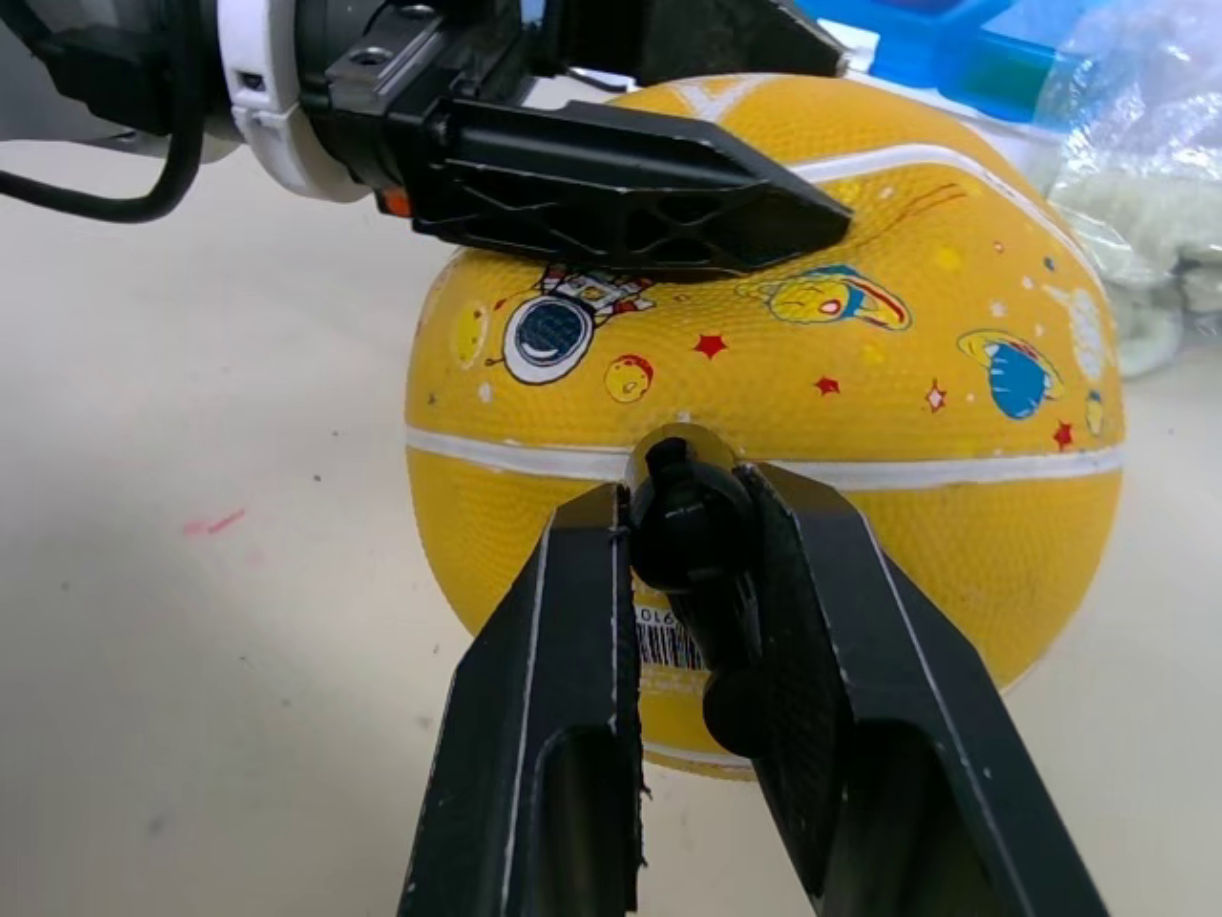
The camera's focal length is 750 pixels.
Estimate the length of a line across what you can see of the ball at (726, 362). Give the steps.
Physical size ≈ 13.7 cm
Opposite edges: (417, 331), (1120, 402)
Size in the image = √((1120 − 417)² + (402 − 331)²) = 707 px
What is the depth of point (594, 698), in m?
0.06
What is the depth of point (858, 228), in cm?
13.4
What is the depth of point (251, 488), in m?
0.29
